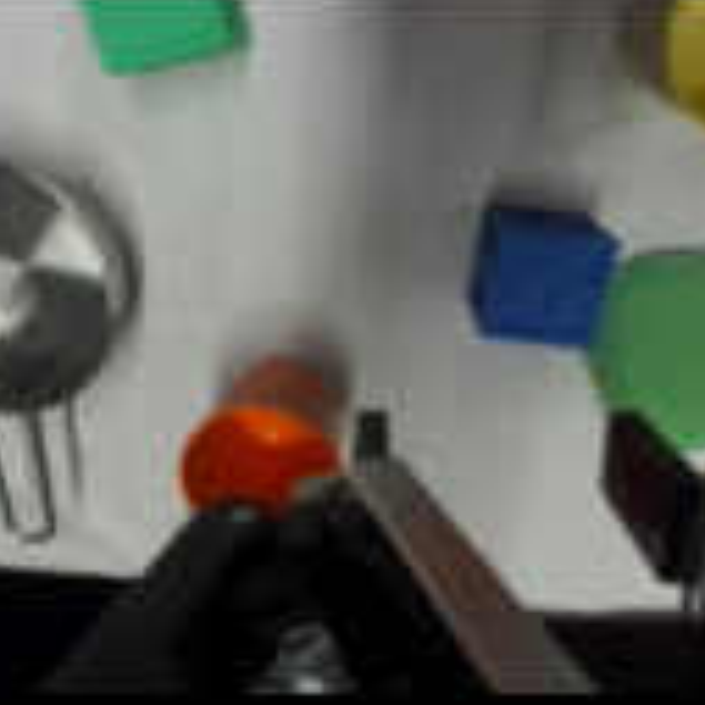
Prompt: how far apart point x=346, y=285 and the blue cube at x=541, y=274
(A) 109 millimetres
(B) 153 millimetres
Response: A

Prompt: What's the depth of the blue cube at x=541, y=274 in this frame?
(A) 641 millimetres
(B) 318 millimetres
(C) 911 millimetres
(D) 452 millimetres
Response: B

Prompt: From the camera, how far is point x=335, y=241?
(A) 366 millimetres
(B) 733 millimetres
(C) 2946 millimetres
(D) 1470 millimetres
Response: A

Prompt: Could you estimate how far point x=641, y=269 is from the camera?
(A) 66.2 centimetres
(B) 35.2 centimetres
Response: B

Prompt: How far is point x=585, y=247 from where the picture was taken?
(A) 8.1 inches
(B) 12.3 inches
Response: B

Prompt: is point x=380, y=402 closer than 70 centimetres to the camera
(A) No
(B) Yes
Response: B

